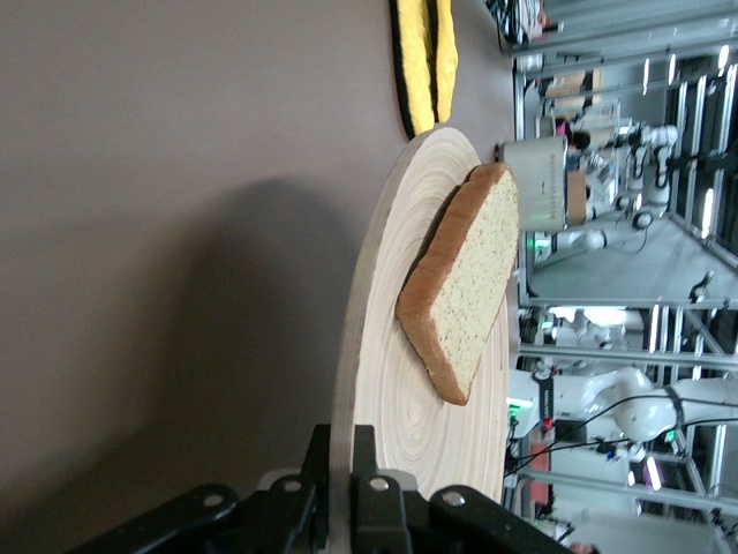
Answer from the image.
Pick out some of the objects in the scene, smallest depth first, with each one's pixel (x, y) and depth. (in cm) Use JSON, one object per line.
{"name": "bread slice", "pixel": [447, 306], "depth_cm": 20.8}
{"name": "yellow black cloth", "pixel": [424, 51], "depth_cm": 50.7}

